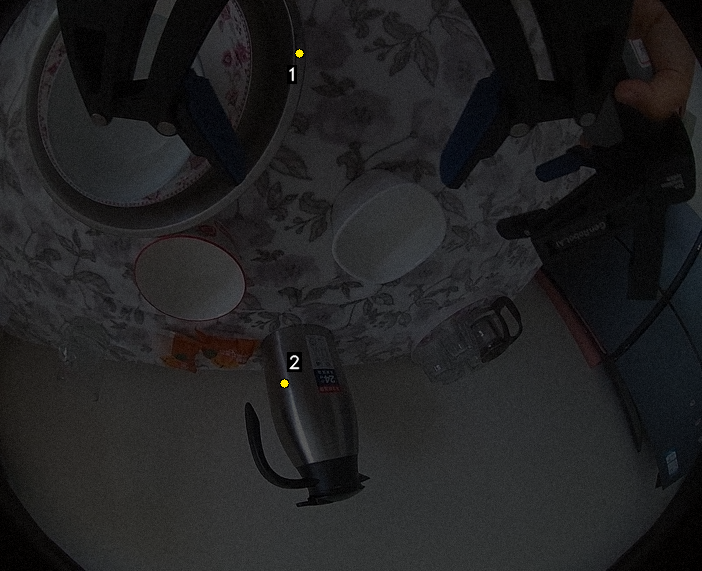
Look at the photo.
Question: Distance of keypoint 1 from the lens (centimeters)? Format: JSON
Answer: {"value_cm": 12.8}

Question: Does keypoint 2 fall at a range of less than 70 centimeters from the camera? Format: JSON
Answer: {"value": true}

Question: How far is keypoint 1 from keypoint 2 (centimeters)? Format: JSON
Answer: {"value_cm": 38.2}

